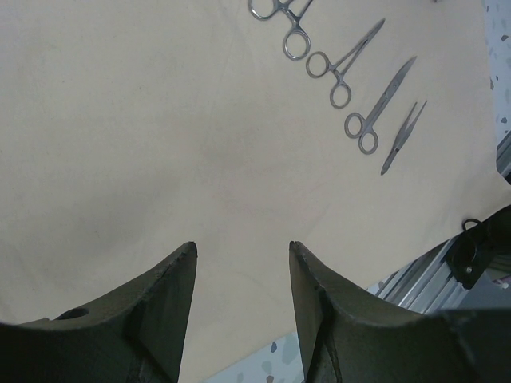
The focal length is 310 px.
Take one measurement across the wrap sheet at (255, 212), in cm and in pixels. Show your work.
Actual size ~ 31.7 cm
Endpoints: (255, 19), (255, 349)
Size in the image = 349 - 19 = 330 px
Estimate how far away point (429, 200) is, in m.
0.401
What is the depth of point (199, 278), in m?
0.279
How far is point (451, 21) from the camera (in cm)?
39.8
